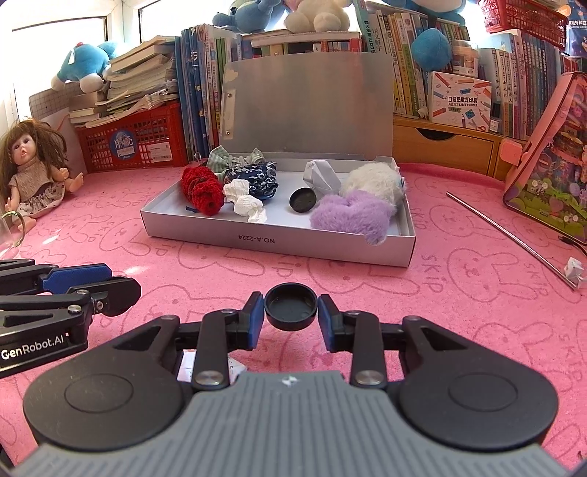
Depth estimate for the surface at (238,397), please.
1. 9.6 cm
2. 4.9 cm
2
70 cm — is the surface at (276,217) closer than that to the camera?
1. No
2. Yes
2
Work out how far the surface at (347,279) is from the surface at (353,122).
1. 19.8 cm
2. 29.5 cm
2
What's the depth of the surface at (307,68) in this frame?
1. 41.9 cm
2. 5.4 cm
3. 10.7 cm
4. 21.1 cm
1
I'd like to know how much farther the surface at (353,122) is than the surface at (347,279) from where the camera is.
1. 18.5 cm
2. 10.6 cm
1
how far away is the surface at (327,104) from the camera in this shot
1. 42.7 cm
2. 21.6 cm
1
